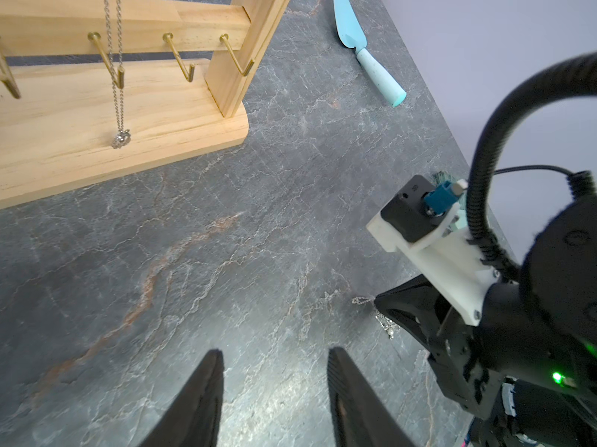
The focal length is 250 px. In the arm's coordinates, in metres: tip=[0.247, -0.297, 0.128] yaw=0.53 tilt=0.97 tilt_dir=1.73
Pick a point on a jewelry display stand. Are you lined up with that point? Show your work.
Jewelry display stand: at (30, 146)
Spot straight below the gripper: (200, 349)
Offset right in the image ≈ -0.128 m
Offset up in the image ≈ 0.116 m
Image right, in the arm's axes = (cos(yaw), sin(yaw)) = (cos(0.53), sin(0.53)) = (0.863, 0.506)
Image up, in the arm's axes = (-sin(yaw), cos(yaw)) = (-0.506, 0.863)
Move = offset right × image right + offset up × image up = -0.128 × (0.863, 0.506) + 0.116 × (-0.506, 0.863) = (-0.169, 0.035) m
Goal = tip + move = (0.247, -0.297) + (-0.169, 0.035) = (0.078, -0.262) m
Distance to move = √((-0.169)² + 0.035²) = 0.173 m
Lined up (within 0.02 m)? 0.173 ≥ 0.02, so no
